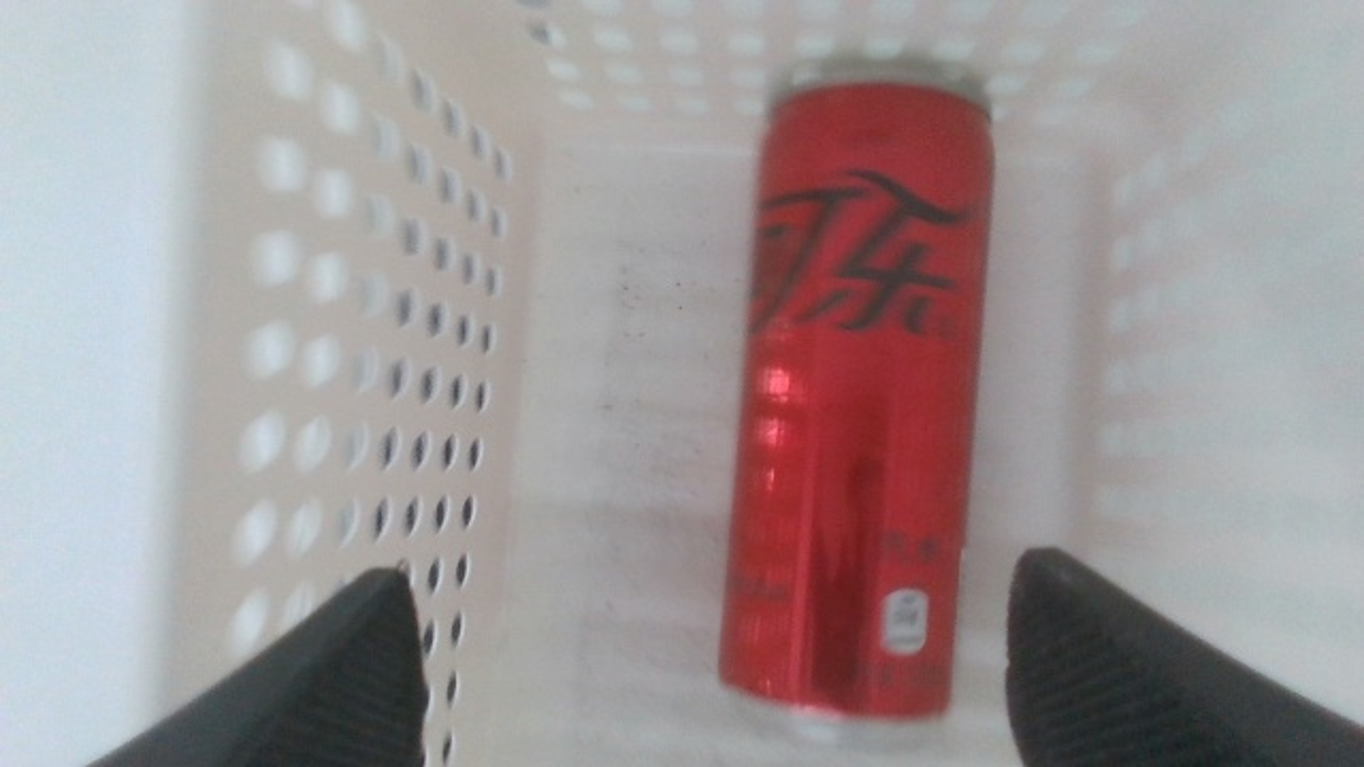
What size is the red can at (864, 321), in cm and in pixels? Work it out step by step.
Physical size: about 14.3 cm
Edges: (832, 716), (886, 62)
Apparent size = sqrt((886 - 832)^2 + (716 - 62)^2) = 656 px
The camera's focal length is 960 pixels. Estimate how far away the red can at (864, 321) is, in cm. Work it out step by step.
Distance from the camera = focal length * physical size / apparent size = 960 * 14.3 / 656 = 20.9 cm
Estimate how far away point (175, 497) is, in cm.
14.2
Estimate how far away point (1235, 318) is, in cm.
18.8
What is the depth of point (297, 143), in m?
0.16
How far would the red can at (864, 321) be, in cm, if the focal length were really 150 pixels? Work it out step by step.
Distance from the camera = focal length * physical size / apparent size = 150 * 14.3 / 656 = 3.3 cm
